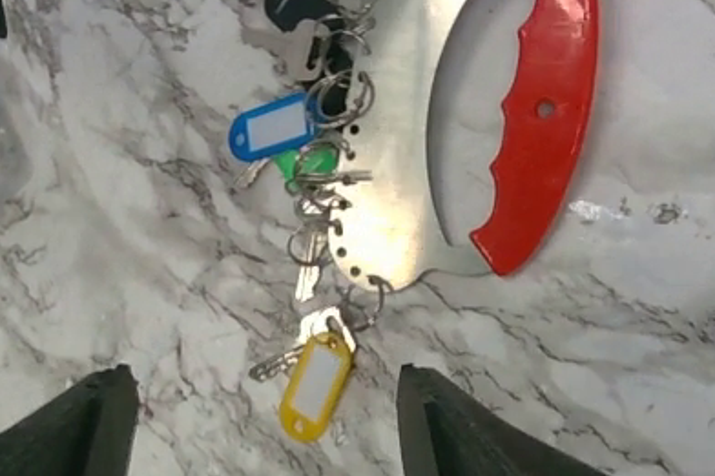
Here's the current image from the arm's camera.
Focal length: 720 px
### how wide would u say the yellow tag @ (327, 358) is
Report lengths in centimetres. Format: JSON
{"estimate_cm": 2.2}

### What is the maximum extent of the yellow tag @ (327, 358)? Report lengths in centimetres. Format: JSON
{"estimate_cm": 4.8}

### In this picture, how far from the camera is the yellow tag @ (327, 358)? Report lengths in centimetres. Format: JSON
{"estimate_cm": 29.4}

